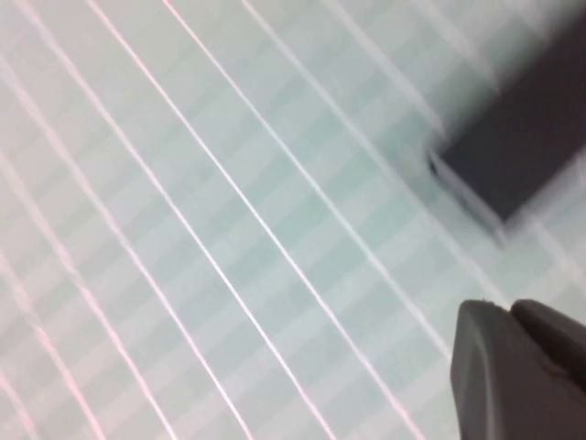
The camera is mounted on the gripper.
Point (110, 298) is at a depth of 44.3 cm.
Judging by eye, point (241, 411) is 39.8 cm from the camera.
Along the camera's viewing axis, point (506, 146) is 33.7 cm out.
The z-distance from the camera to point (402, 98) is 40.6 cm.
The estimated depth of point (239, 121) from the camera is 43.9 cm.
The distance between the camera and point (357, 348) comes out to 38.4 cm.
